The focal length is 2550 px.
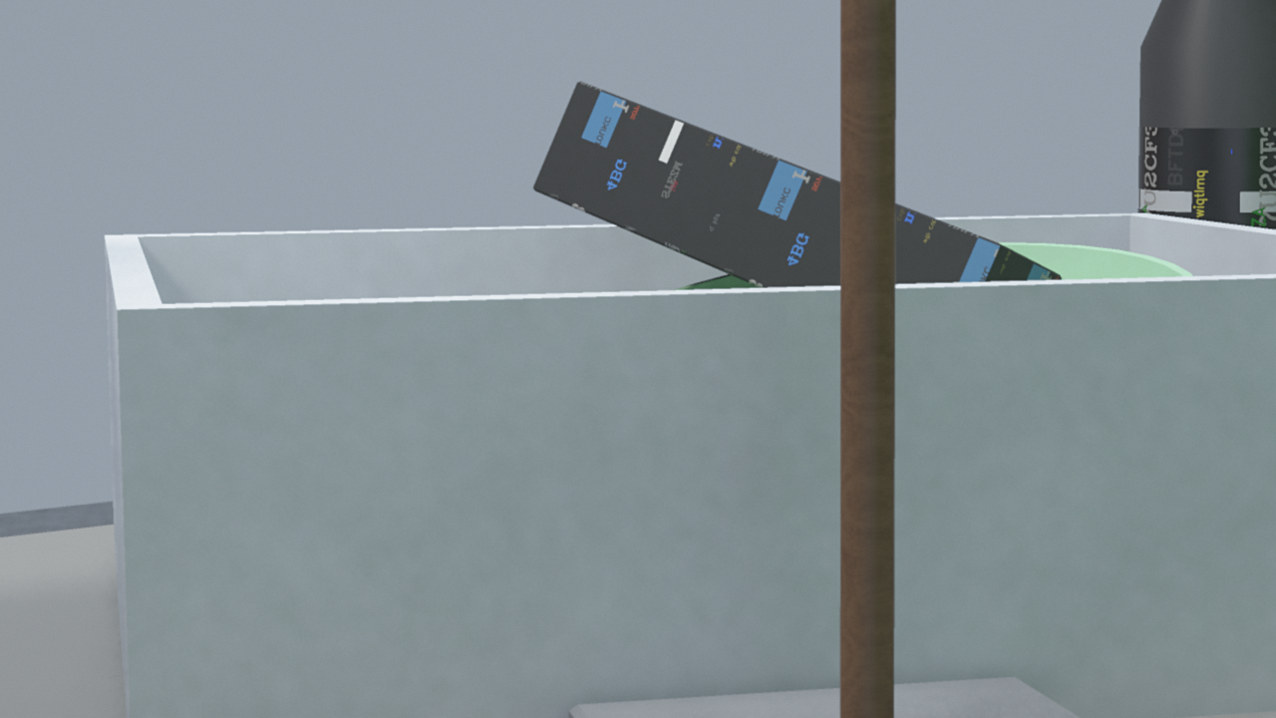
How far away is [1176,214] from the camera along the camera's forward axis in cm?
114.0

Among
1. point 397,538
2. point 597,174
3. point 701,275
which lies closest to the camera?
point 397,538

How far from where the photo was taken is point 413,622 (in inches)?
25.63

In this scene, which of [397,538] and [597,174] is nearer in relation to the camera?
[397,538]

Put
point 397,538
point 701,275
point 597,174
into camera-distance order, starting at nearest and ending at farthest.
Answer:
point 397,538 < point 597,174 < point 701,275

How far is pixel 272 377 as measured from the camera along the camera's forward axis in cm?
63.7

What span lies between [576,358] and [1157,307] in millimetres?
159

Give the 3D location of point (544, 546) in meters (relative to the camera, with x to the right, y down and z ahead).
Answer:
(-0.024, 0.048, 0.656)

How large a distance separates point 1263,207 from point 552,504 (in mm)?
570

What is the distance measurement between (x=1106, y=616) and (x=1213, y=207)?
1.567 ft

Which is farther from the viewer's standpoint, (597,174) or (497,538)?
(597,174)

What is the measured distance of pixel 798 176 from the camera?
82.7cm

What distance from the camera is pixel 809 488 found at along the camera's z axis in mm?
670

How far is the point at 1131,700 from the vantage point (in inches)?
27.39

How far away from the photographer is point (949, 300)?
0.672m

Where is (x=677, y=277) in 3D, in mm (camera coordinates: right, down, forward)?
(15, -30, 953)

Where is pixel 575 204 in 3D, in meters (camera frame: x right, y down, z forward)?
(-0.021, -0.053, 0.877)

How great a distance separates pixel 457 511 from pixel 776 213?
21.9 centimetres

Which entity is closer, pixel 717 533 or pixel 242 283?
pixel 717 533

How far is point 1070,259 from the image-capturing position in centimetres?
86.1

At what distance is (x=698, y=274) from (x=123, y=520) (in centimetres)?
35.5

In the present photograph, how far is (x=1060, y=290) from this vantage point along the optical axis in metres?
0.679

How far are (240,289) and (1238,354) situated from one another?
38.2 centimetres
